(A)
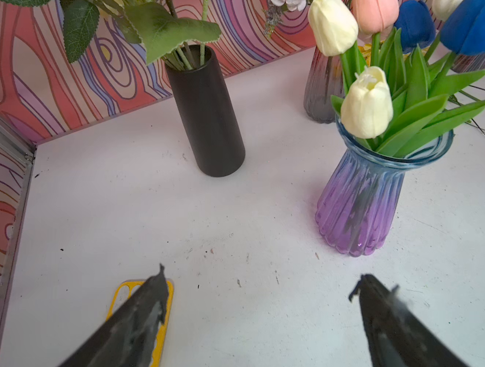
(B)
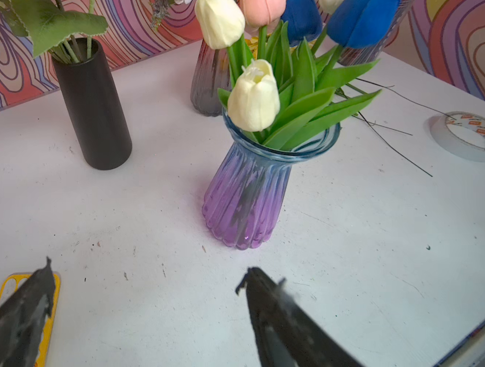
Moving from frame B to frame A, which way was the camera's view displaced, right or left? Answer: left
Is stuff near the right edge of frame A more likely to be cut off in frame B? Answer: no
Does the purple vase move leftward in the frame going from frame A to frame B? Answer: yes
